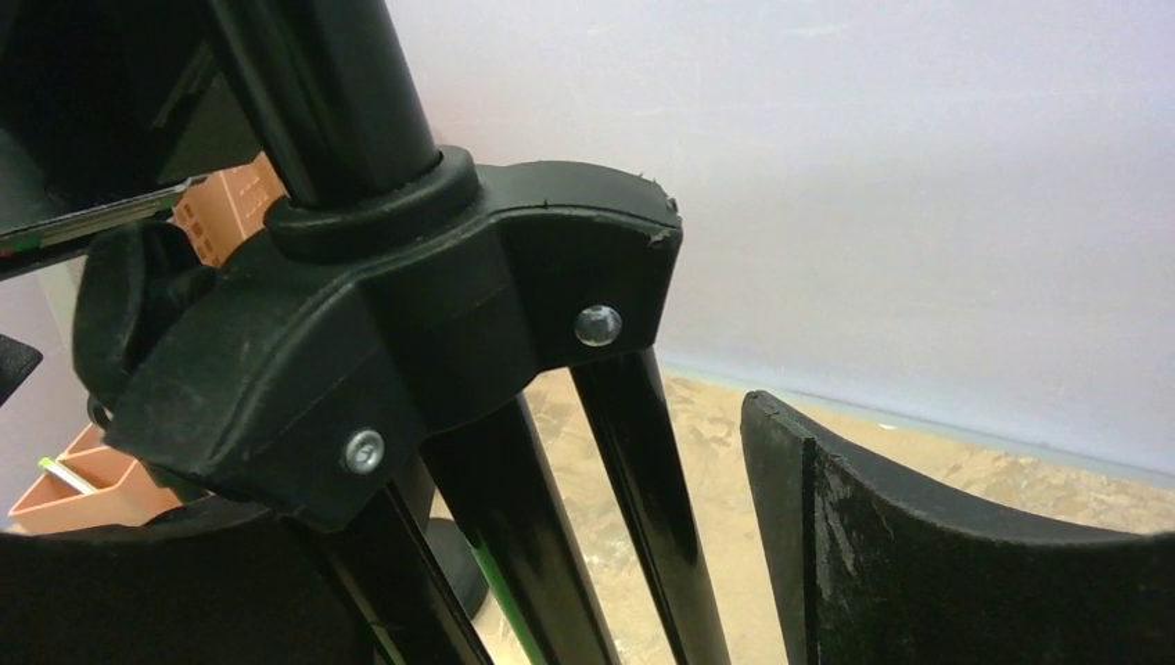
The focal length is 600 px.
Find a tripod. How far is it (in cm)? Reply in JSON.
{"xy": [331, 360], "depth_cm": 6.0}
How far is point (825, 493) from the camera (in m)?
0.095
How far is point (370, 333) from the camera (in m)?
0.064
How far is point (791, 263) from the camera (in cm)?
48.7
